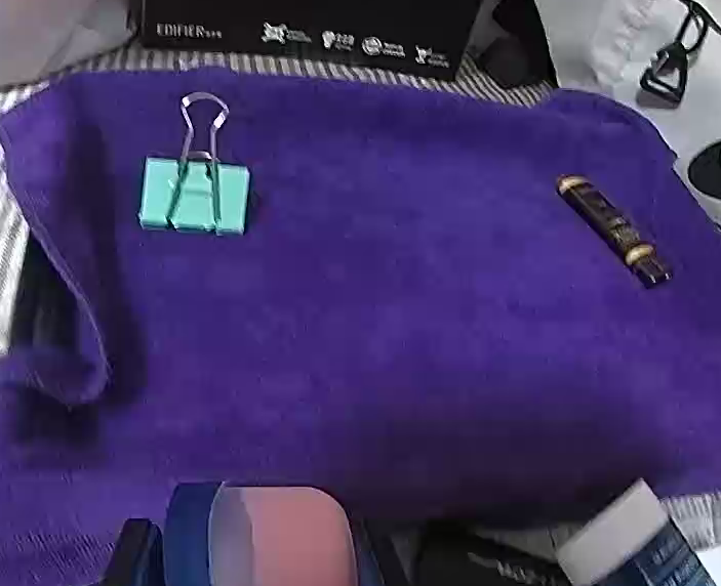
Input: Work out how far the dark battery at <616, 218> is from the camera's viewpoint.
A. 0.230 m
B. 0.324 m
Output: B
Input: Estimate the camera's range to the spot at pixel <119, 160>.
A. 0.071 m
B. 0.037 m
C. 0.256 m
D. 0.135 m
Output: C
Input: Taking depth into account, what's the distance between the spot at pixel <305, 550> and the dark battery at <616, 218>?
A. 0.745 m
B. 0.457 m
C. 1.213 m
D. 0.281 m
Output: D
Input: Could you tell me how far apart the purple towel at <416, 332> and the mint green binder clip at <197, 187> really are?
A. 0.047 m
B. 0.103 m
Output: B
Input: Find the distance between the mint green binder clip at <197, 187> and the camera.
A. 0.157 m
B. 0.101 m
C. 0.242 m
D. 0.065 m
Output: C
